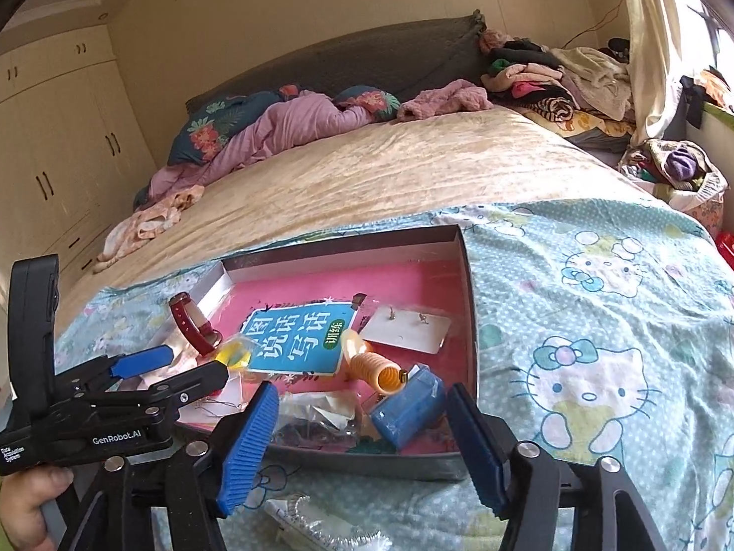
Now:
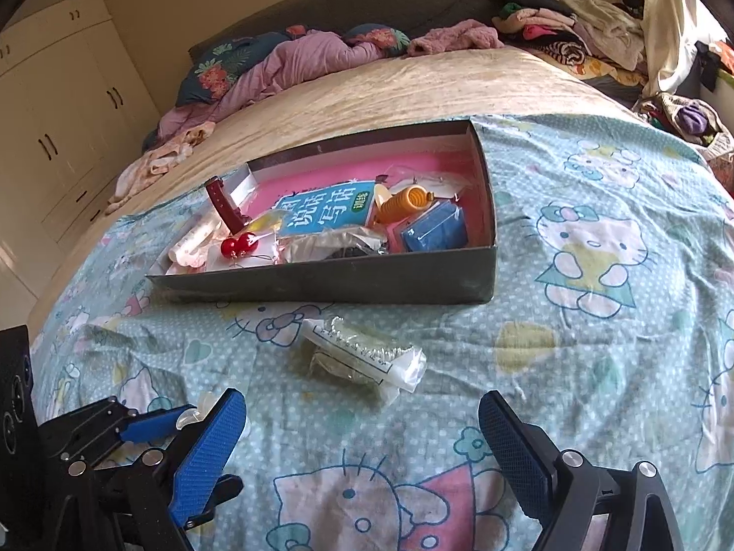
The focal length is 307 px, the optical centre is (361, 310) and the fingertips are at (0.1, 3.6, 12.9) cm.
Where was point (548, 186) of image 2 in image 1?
[544, 311]
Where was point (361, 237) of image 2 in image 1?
[325, 413]
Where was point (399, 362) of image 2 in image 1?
out of view
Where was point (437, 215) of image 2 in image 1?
[412, 389]
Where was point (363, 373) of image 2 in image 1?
out of view
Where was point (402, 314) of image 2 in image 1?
[371, 490]
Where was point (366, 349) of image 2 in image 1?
[329, 538]
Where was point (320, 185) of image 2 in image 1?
[294, 301]
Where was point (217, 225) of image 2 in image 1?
[185, 345]
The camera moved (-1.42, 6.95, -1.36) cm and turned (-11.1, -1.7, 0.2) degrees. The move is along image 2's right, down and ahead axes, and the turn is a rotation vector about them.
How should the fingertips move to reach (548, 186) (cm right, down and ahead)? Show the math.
Same point in image 1: (544, 311)
Lens distortion: too large to triangulate
Depth by eye ≈ 21.5 cm
Right of the camera ≈ 16.3 cm
Down from the camera ≈ -10.8 cm
Offset = (right, down, depth) - fingertips = (16.3, -10.8, 21.5) - (0.1, 3.6, 12.9) = (16.2, -14.4, 8.6) cm
Would closing now pinch that exact spot? no
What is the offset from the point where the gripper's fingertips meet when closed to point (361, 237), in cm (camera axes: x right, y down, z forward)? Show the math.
Same point in image 1: (325, 413)
Lens distortion: small
Without the rotation = (325, 413) rotated by (11.1, 1.7, -0.2) degrees = (336, 350)
Shift in y = 350 - 237 = 113 px
Pixels from centre = 350 - 310 = 40 px
Depth = (focal length × move down - pixels from centre × move ahead) / shift = (307 × 6.95 - 40 × (-1.36)) / 113 = (2133.65 - (-54.4)) / 113 = 2188.05 / 113 = 19.4 cm
Right of the camera = (x - centre x) × depth / focal length = (361 - 361) × 19.4 / 307 = 0.0 cm
Down from the camera = (y - centre y) × depth / focal length = (237 - 310) × 19.4 / 307 = -4.6 cm
Offset = (right, down, depth) - fingertips = (0.0, -4.6, 19.4) - (0.1, 3.6, 12.9) = (-0.1, -8.2, 6.5) cm
Would closing now pinch that exact spot? no
